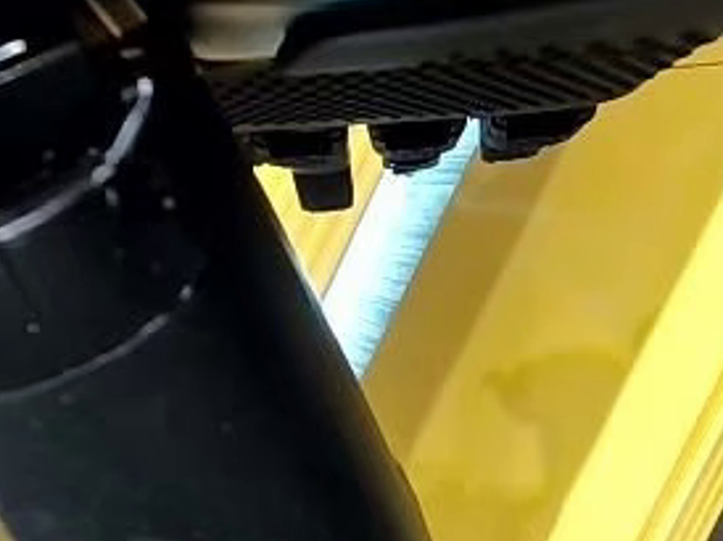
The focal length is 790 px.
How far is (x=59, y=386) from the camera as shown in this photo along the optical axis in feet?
0.191

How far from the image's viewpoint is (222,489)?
63 mm

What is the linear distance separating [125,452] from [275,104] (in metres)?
0.039

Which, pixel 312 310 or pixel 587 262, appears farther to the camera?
pixel 587 262

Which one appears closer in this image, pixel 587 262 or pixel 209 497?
pixel 209 497

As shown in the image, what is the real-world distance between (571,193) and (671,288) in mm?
162

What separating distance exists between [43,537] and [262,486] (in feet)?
0.061

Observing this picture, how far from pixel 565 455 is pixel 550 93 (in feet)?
1.898

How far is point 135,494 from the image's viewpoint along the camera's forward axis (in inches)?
2.42

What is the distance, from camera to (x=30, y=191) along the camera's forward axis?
0.055 metres

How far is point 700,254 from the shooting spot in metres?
0.612

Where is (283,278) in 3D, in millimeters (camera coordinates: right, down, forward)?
(-7, 1, 66)

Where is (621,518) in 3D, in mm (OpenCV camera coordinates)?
(182, 174, 553)

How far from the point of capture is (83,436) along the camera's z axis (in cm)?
6.0

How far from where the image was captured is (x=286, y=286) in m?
0.066

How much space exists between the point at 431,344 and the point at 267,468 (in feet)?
2.468

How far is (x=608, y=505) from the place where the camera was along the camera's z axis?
56.9 centimetres

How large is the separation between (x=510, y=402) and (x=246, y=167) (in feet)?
2.149

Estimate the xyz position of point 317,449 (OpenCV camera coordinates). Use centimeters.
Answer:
(-0.4, 1.5, 6.6)

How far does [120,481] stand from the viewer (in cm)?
6.1
